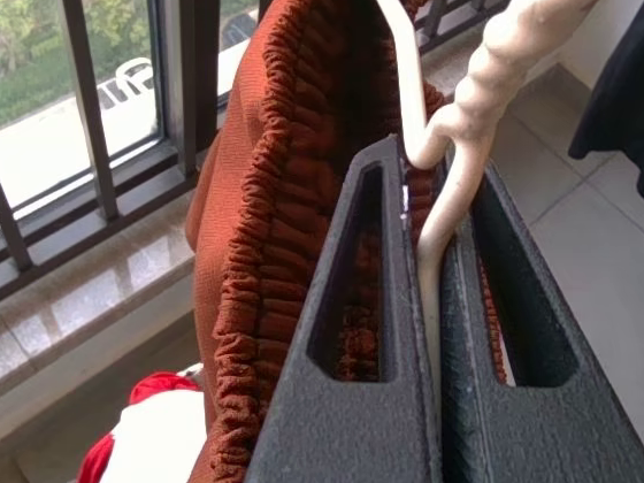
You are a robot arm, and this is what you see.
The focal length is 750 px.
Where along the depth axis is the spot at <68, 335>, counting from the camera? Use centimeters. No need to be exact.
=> Approximately 86 cm.
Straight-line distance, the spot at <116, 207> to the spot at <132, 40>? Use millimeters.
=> roughly 202 mm
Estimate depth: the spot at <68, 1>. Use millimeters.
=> 638 mm.
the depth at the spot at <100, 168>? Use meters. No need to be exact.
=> Approximately 0.82 m.
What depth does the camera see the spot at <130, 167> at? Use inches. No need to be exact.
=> It's about 36 in away.
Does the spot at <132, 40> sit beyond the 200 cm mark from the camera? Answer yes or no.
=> no
